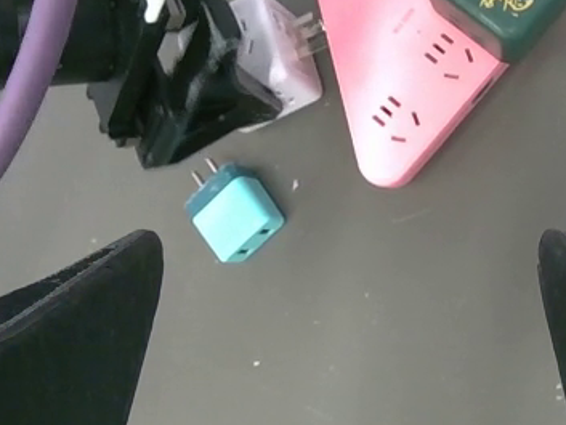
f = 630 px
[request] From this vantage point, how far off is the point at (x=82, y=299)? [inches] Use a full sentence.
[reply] From the viewpoint of this photo, the point at (x=82, y=299) is 4.4 inches away.
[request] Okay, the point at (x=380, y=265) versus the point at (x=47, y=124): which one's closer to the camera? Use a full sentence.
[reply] When the point at (x=380, y=265) and the point at (x=47, y=124) are compared by distance to the camera, the closer is the point at (x=380, y=265).
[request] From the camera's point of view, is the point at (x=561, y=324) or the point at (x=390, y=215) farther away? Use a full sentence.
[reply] Checking the point at (x=390, y=215) against the point at (x=561, y=324), the farther from the camera turns out to be the point at (x=390, y=215).
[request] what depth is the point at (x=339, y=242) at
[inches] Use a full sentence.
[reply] The point at (x=339, y=242) has a depth from the camera of 14.3 inches.
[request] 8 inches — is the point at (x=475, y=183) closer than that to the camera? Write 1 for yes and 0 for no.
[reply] 0
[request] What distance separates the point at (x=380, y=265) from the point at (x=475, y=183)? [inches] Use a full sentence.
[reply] The segment joining the point at (x=380, y=265) and the point at (x=475, y=183) has a length of 2.7 inches.
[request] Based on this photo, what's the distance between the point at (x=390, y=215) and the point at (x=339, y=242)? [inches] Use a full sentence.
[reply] Between the point at (x=390, y=215) and the point at (x=339, y=242), the distance is 1.4 inches.
